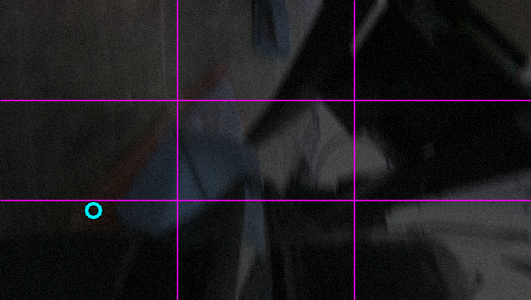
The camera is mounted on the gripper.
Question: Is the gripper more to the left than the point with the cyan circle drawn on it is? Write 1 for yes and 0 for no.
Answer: 0

